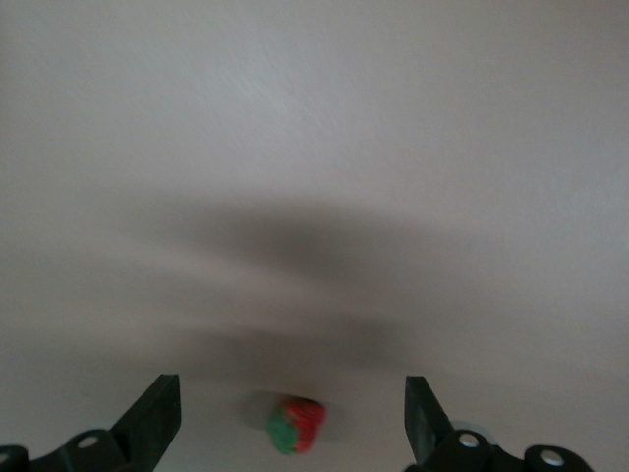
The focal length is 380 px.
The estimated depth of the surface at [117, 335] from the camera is 238 millimetres.
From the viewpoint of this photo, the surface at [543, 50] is 222 millimetres away.
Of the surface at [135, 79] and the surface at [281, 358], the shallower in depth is the surface at [135, 79].
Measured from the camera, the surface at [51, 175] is 217 millimetres away.
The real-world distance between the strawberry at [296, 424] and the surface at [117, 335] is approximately 125 millimetres.
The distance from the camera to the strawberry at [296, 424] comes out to 239 millimetres.
